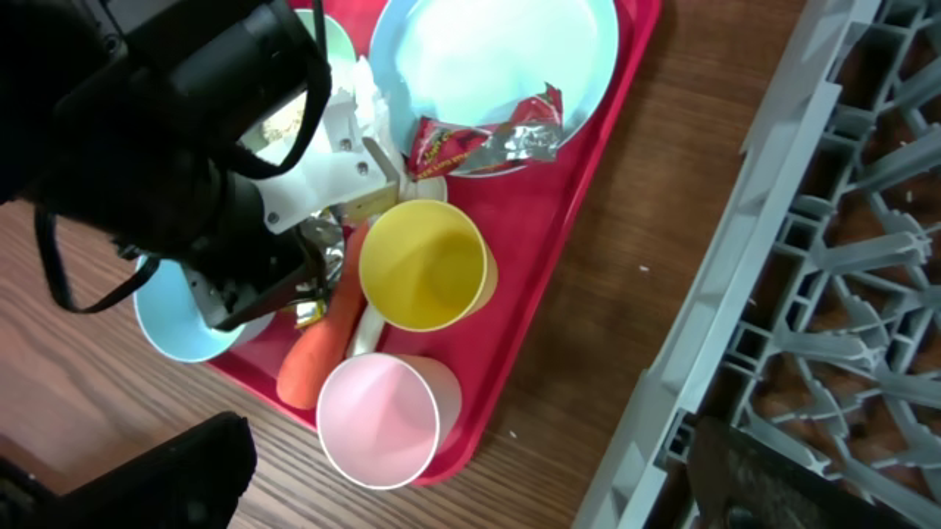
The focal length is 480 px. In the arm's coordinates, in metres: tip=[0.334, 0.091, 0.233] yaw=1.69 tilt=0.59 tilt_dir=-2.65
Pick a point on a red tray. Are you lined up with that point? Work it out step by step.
Red tray: at (521, 204)
Going straight down, the gripper lands at: (550, 354)
Offset right in the image ≈ -0.020 m
Offset up in the image ≈ 0.105 m
Image right, in the arm's axes = (cos(yaw), sin(yaw)) = (cos(1.69), sin(1.69)) = (-0.119, 0.993)
Image up, in the arm's axes = (-sin(yaw), cos(yaw)) = (-0.993, -0.119)
Move = offset right × image right + offset up × image up = -0.020 × (-0.119, 0.993) + 0.105 × (-0.993, -0.119) = (-0.102, -0.032) m
Goal = tip + move = (0.334, 0.091) + (-0.102, -0.032) = (0.232, 0.059) m
Distance to move = √((-0.102)² + (-0.032)²) = 0.107 m
Lined up (within 0.02 m)? 0.107 ≥ 0.02, so no
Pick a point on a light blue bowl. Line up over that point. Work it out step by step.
Light blue bowl: at (187, 343)
Going straight down, the gripper lands at: (550, 354)
Offset right in the image ≈ -0.285 m
Offset up in the image ≈ 0.003 m
Image right, in the arm's axes = (cos(yaw), sin(yaw)) = (cos(1.69), sin(1.69)) = (-0.119, 0.993)
Image up, in the arm's axes = (-sin(yaw), cos(yaw)) = (-0.993, -0.119)
Move = offset right × image right + offset up × image up = -0.285 × (-0.119, 0.993) + 0.003 × (-0.993, -0.119) = (0.031, -0.283) m
Goal = tip + move = (0.334, 0.091) + (0.031, -0.283) = (0.365, -0.192) m
Distance to move = √(0.031² + (-0.283)²) = 0.285 m
Lined up to begin with (within 0.02 m)? 0.285 ≥ 0.02, so no
